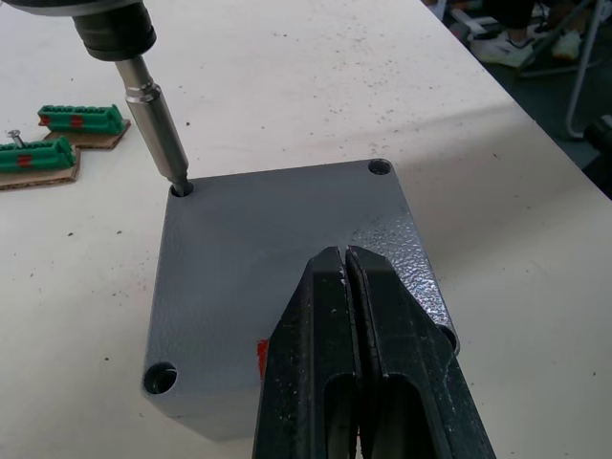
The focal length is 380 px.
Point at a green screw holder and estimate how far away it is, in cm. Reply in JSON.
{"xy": [98, 120], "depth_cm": 22.5}
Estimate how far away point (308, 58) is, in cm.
29.0
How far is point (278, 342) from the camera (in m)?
0.068
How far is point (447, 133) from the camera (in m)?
0.229
